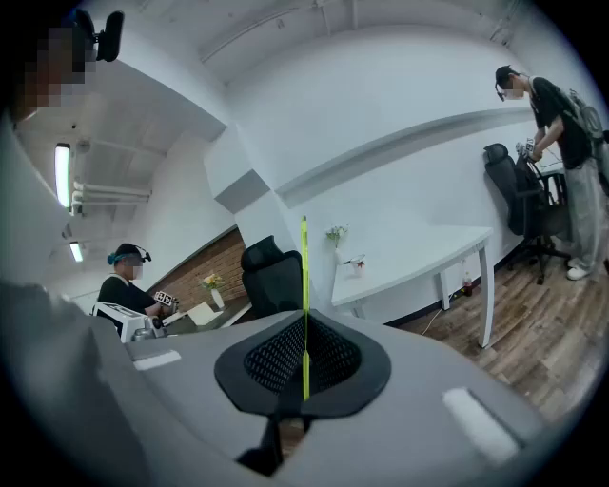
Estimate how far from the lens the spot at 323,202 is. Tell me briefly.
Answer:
Estimated at 112.5 cm.
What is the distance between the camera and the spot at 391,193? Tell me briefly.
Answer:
It's about 98.8 cm away.
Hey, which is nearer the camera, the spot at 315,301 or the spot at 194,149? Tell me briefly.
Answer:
The spot at 315,301 is nearer.
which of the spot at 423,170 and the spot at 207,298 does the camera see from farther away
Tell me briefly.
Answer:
Farther: the spot at 207,298
